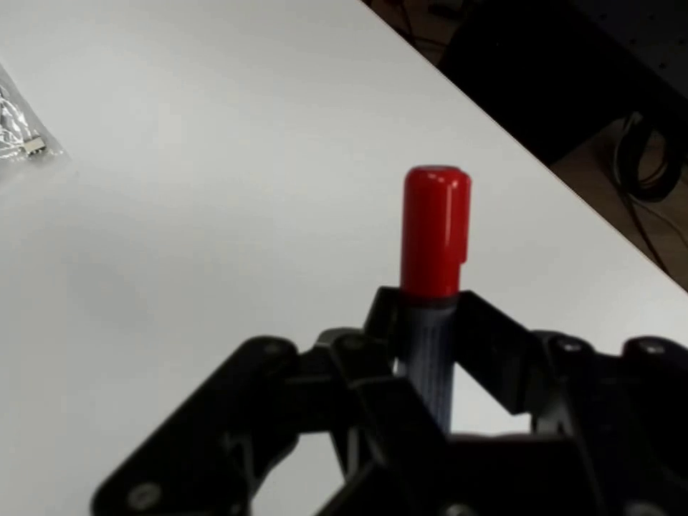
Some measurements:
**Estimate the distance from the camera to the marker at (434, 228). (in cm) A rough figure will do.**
About 15cm

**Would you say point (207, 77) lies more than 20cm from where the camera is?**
Yes

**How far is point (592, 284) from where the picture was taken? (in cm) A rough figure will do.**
About 41cm

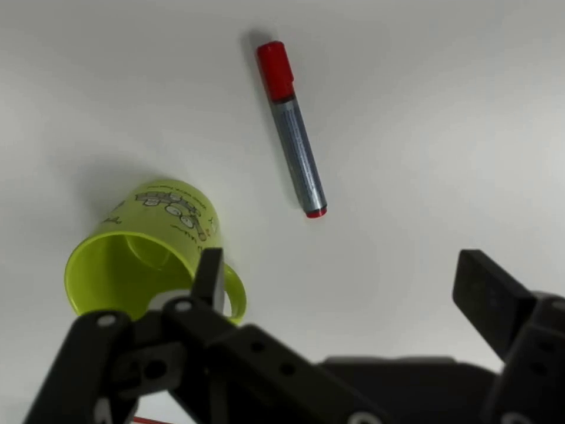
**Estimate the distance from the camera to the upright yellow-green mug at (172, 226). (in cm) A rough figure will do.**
About 27cm

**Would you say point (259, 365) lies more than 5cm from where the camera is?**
Yes

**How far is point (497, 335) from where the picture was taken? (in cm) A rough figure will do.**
About 14cm

